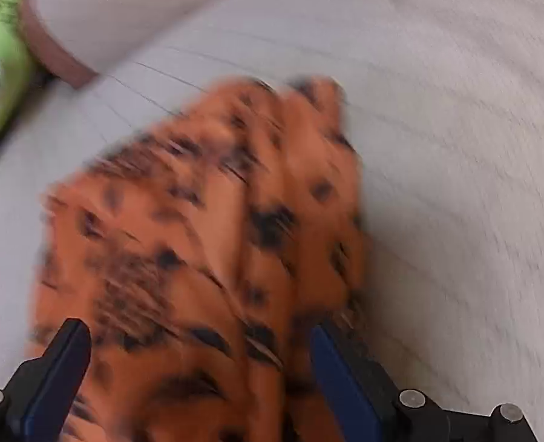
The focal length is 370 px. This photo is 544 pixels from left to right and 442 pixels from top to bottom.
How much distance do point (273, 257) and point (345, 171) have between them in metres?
0.06

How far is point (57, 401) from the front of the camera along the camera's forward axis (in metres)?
0.07

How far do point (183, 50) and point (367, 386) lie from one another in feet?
1.28

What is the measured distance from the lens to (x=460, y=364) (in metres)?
0.15

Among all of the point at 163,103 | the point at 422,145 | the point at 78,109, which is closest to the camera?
the point at 422,145

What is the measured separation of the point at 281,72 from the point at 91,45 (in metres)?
0.36

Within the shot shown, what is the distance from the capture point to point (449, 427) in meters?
0.07

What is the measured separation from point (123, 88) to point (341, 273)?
0.39 m

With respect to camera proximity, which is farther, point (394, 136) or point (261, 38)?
point (261, 38)

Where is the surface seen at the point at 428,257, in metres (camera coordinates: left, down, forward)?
(-0.080, 0.018, 0.176)

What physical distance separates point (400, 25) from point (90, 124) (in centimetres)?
38.9

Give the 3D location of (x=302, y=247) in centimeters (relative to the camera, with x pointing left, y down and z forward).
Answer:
(-1.4, 1.2, 16.7)

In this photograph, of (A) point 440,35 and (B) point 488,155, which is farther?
(A) point 440,35

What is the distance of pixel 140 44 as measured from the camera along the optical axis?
1.517 ft

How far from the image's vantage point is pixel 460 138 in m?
0.19

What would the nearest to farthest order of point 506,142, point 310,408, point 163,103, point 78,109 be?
point 310,408 → point 506,142 → point 163,103 → point 78,109

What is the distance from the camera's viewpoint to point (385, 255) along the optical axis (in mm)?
189

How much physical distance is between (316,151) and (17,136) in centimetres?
64.3

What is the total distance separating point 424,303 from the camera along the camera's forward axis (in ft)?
0.56

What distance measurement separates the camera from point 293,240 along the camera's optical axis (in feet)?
0.54

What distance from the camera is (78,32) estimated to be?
1.454 feet

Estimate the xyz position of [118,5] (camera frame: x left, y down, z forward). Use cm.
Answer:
(19.3, -29.6, 41.1)
